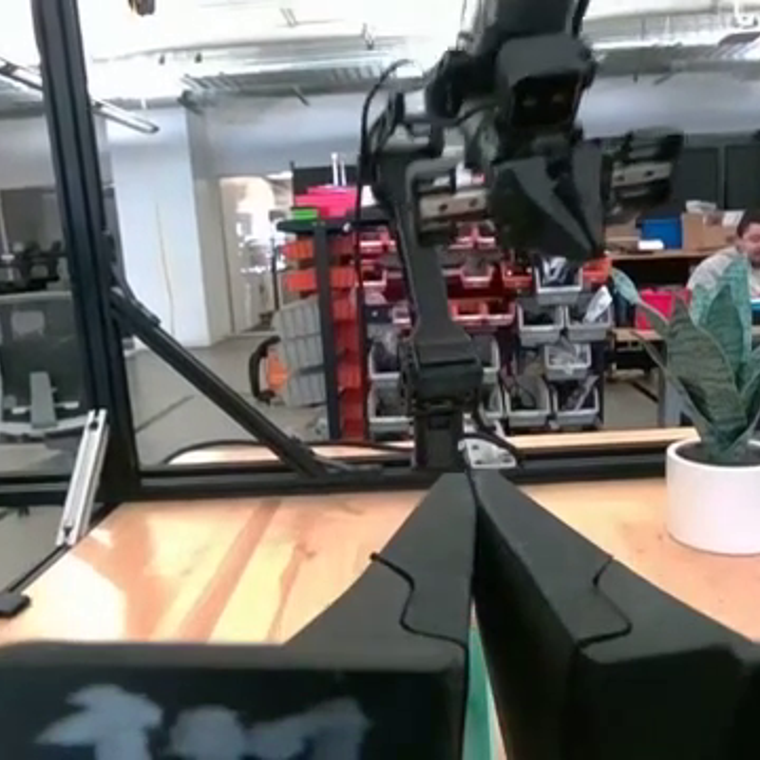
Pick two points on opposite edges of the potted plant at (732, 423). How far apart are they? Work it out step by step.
Actual size ≈ 23.6 cm
Edge pixels: (732, 262), (732, 554)
Size in the image = 554 - 262 = 292 px
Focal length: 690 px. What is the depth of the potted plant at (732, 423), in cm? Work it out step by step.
Distance = focal length × actual size / size in the image = 690 × 23.6 / 292 = 55.8 cm
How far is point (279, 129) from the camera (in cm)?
482.0
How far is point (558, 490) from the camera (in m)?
0.72
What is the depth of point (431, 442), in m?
0.75
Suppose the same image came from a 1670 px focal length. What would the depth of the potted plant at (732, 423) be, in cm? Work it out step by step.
Distance = focal length × actual size / size in the image = 1670 × 23.6 / 292 = 135.0 cm
